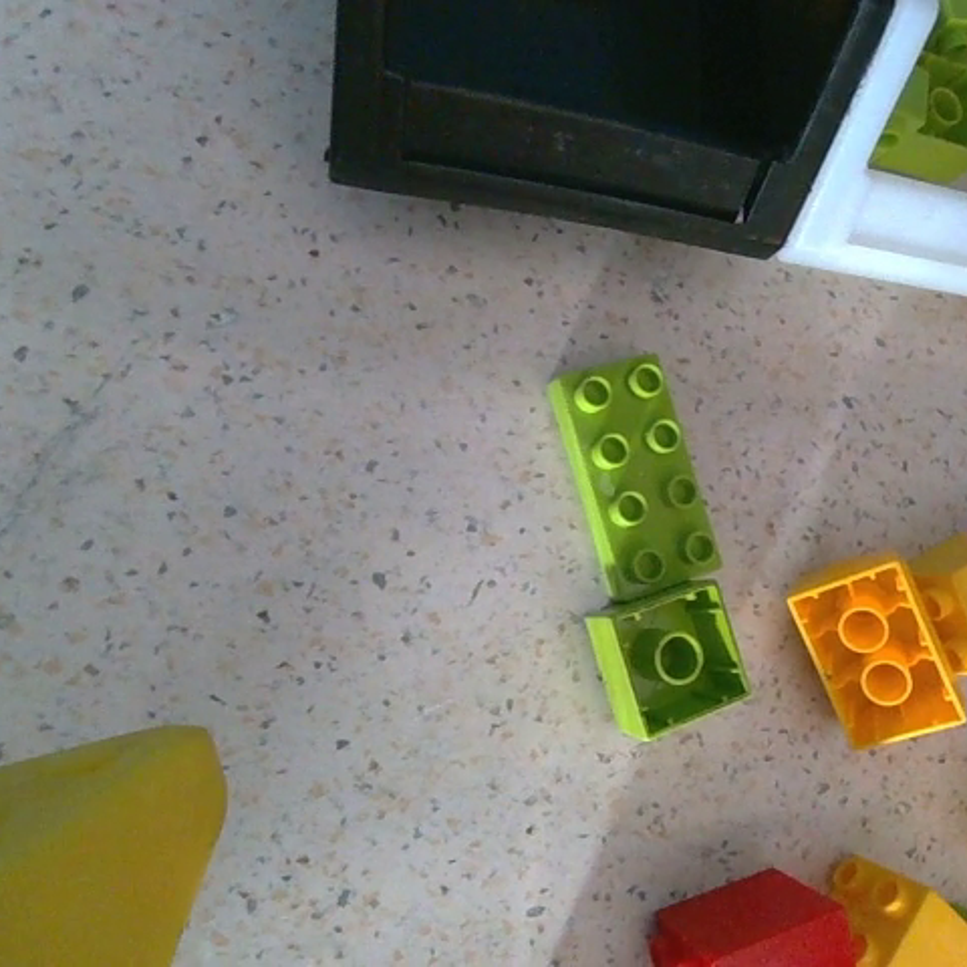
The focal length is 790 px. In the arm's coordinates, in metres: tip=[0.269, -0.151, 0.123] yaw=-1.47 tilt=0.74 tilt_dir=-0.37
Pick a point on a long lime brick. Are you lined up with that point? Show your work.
Long lime brick: at (637, 476)
Where the gripper would land if lowered vertically: (436, 692)
Gap right in the image ~ 0.050 m
Gap up in the image ~ 0.056 m
Image right, in the arm's axes = (cos(yaw), sin(yaw)) = (cos(-1.47), sin(-1.47)) = (0.101, -0.995)
Image up, in the arm's axes = (-sin(yaw), cos(yaw)) = (0.995, 0.101)
Move = gap right * image right + gap up * image up = 0.050 * (0.101, -0.995) + 0.056 * (0.995, 0.101) = (0.061, -0.044) m
New position = tip + move = (0.269, -0.151) + (0.061, -0.044) = (0.330, -0.195) m
Length of the move = sqrt(0.061**2 + (-0.044)**2) = 0.075 m
Lined up (within 0.02 m)? 0.075 >= 0.02, so no
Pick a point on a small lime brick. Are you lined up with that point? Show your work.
Small lime brick: at (667, 657)
Where the gripper would land if lowered vertically: (436, 692)
Gap right in the image ~ 0.057 m
Gap up in the image ~ 0.008 m
Image right, in the arm's axes = (cos(yaw), sin(yaw)) = (cos(-1.47), sin(-1.47)) = (0.101, -0.995)
Image up, in the arm's axes = (-sin(yaw), cos(yaw)) = (0.995, 0.101)
Move = gap right * image right + gap up * image up = 0.057 * (0.101, -0.995) + 0.008 * (0.995, 0.101) = (0.014, -0.056) m
New position = tip + move = (0.269, -0.151) + (0.014, -0.056) = (0.283, -0.207) m
Length of the move = sqrt(0.014**2 + (-0.056)**2) = 0.058 m
Lined up (within 0.02 m)? 0.058 >= 0.02, so no
